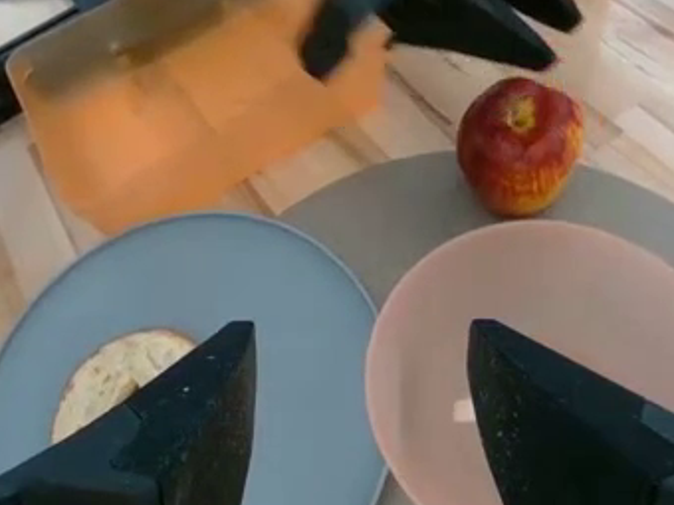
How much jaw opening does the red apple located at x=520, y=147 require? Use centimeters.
6.9
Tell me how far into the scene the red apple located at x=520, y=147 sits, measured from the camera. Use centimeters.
36.1
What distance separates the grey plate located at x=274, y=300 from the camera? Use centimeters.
41.7
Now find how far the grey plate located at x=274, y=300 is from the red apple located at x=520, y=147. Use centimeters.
17.8
